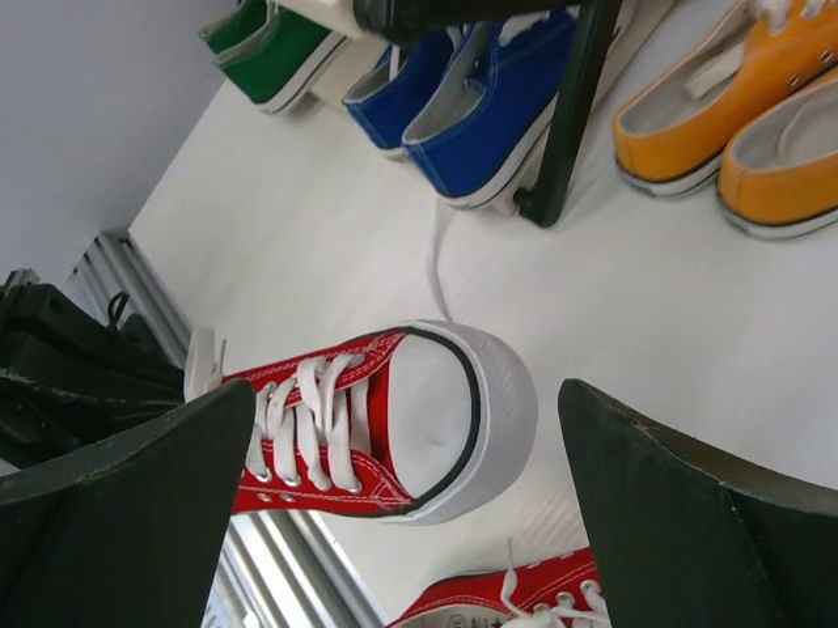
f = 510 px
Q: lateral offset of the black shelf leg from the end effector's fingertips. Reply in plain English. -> Centering the tool tip on the black shelf leg calls for a sideways translation of 93 mm to the right.
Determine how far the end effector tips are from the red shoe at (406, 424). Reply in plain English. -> From the end effector fingertips to the red shoe at (406, 424) it is 55 mm.
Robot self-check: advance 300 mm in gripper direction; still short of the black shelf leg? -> No.
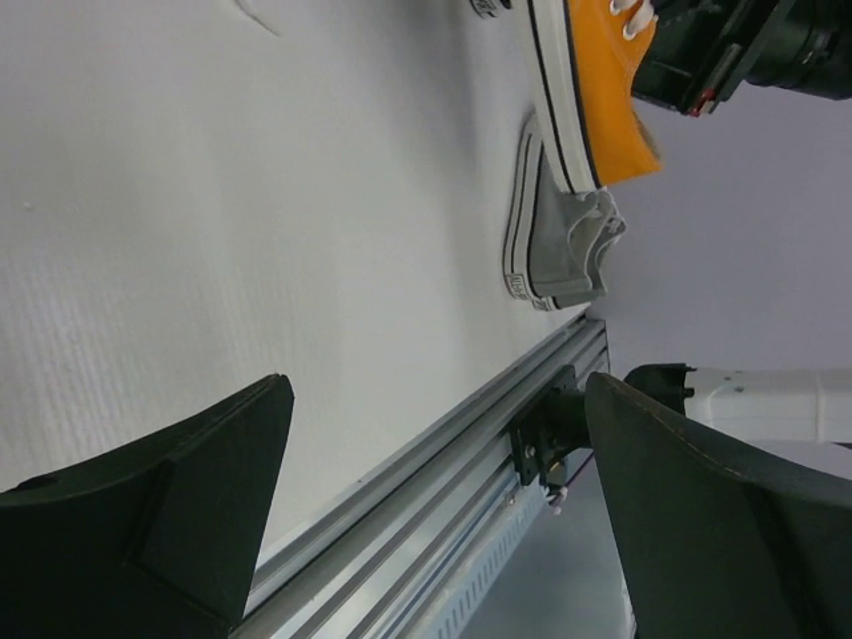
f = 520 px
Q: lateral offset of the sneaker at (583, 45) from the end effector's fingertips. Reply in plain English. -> Centering the tool tip on the sneaker at (583, 45) calls for a sideways translation of 82 mm to the right.
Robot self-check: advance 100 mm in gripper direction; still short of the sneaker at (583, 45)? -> Yes.
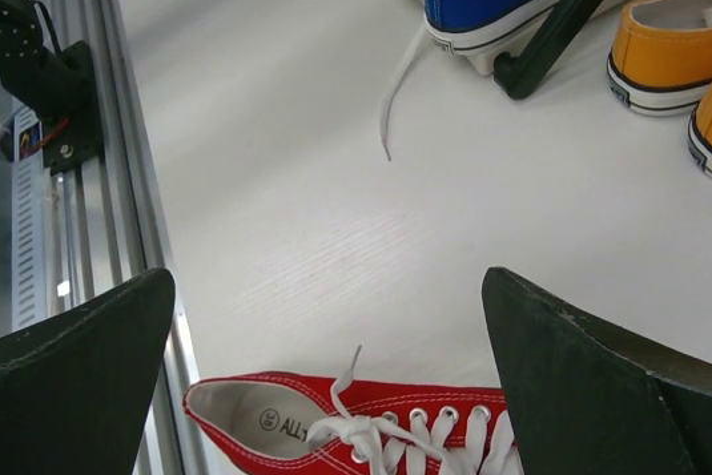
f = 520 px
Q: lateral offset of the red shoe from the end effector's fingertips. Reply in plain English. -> Centering the tool tip on the red shoe calls for a sideways translation of 31 mm to the left.
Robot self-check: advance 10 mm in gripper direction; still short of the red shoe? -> Yes.
